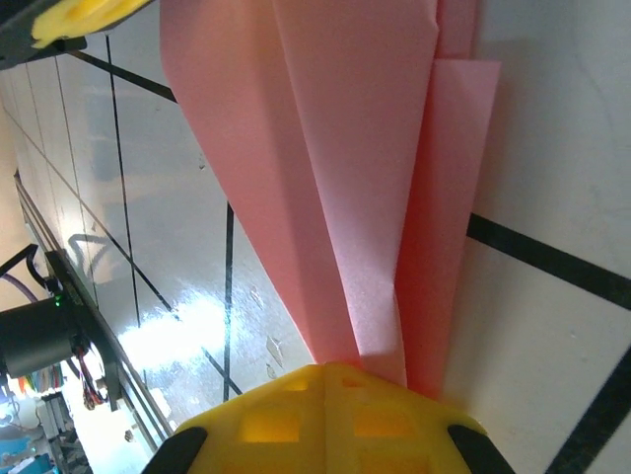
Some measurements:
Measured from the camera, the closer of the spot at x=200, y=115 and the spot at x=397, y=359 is the spot at x=397, y=359.
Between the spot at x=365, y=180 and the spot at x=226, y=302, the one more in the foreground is the spot at x=365, y=180.
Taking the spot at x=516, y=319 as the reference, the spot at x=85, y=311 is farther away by 11.4 inches.
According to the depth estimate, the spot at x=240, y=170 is 4.0 inches from the camera.
